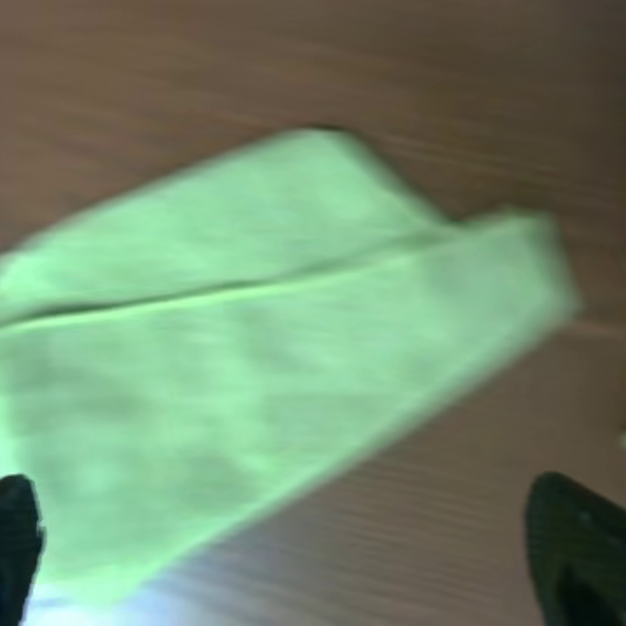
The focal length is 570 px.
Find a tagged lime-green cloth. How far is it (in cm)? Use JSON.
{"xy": [222, 332], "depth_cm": 29.4}
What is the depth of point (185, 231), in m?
0.30
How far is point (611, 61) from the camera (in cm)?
29.4
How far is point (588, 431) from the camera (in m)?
0.29
